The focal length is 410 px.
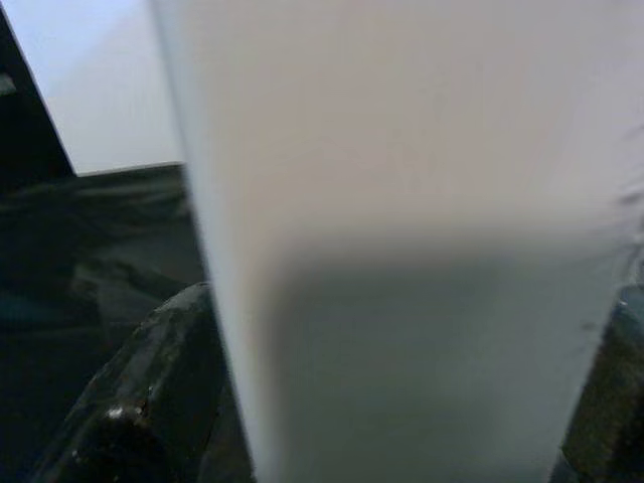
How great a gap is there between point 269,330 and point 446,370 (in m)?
0.03

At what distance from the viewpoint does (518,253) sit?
57 mm

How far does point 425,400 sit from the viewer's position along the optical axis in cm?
6.2

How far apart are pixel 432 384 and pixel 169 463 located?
42 millimetres

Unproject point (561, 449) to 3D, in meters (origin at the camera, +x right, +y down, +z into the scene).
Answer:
(0.041, 0.036, 0.069)

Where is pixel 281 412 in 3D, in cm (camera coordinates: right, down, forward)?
(-0.7, 2.8, 6.5)

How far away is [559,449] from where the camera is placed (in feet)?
0.23

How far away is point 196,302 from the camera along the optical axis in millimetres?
75

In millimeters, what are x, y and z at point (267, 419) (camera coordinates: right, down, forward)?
(-9, 30, 67)

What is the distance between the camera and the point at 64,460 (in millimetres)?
55

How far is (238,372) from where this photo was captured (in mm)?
66

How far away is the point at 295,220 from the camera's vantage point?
55mm

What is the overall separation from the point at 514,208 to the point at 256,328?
0.132 feet

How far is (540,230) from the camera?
5.6 centimetres

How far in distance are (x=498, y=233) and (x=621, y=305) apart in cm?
2.8

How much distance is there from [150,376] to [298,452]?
27mm

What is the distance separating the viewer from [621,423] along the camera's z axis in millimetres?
62
